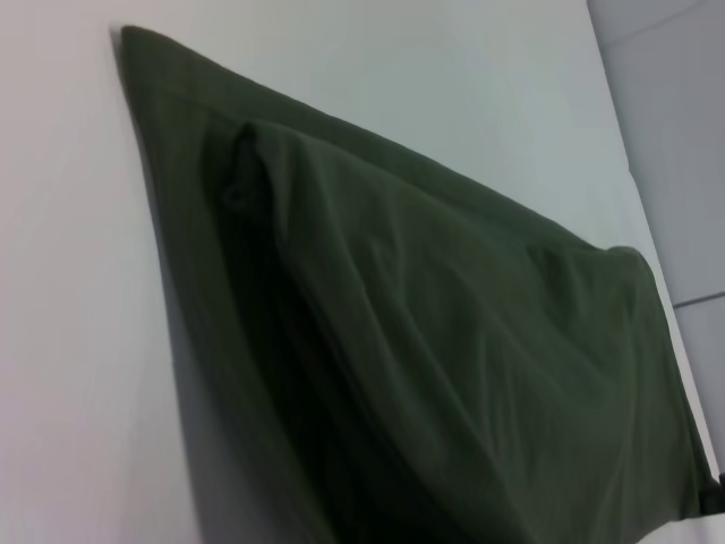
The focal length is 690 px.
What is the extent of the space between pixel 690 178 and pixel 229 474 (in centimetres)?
86.3

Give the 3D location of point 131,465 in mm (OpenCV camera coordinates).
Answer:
(-59, 50, 183)

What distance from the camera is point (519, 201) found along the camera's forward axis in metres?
0.496

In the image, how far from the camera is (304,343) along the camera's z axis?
0.771 feet

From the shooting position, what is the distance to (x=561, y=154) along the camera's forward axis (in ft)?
2.086

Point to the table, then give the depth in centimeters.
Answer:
[68,285], 18.2 centimeters

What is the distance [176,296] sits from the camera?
205 millimetres

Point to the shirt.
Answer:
(431, 341)

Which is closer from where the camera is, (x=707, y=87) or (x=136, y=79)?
(x=136, y=79)

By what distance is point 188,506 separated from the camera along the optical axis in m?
0.190

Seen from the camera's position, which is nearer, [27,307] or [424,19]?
[27,307]

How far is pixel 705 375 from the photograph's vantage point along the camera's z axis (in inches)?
33.96

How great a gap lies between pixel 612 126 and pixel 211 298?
82.2cm

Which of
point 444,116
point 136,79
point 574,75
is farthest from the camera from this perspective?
point 574,75

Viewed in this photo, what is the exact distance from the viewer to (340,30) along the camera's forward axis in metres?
0.341

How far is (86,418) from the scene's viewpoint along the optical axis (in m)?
0.176

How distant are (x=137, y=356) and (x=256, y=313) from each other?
4.5cm

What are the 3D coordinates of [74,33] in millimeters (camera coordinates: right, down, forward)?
(-82, -71, 204)

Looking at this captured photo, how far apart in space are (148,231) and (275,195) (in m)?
0.046
